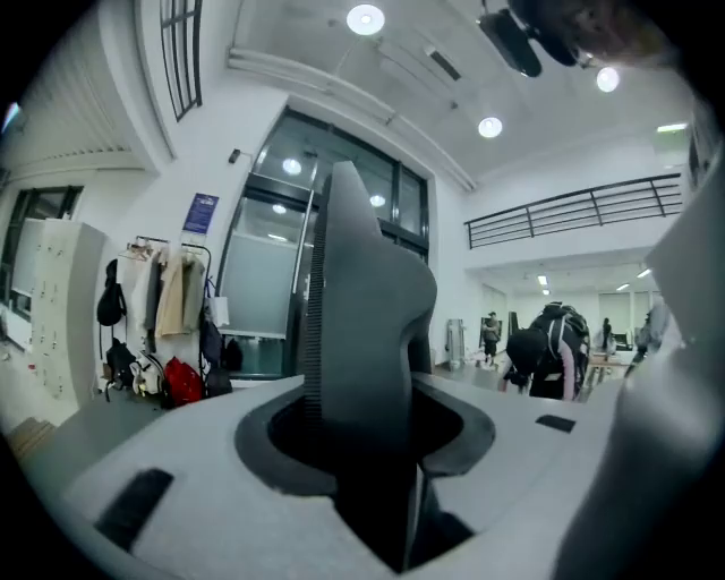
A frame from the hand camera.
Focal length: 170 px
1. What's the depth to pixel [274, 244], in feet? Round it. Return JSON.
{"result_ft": 7}
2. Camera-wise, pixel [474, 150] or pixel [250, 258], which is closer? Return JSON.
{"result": "pixel [250, 258]"}
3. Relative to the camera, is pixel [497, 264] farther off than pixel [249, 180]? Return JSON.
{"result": true}
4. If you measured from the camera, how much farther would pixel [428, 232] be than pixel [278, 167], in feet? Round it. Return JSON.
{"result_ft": 5}
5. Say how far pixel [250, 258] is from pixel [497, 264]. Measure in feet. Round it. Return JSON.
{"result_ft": 16}
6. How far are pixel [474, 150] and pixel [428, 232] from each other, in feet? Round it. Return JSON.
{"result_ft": 8}
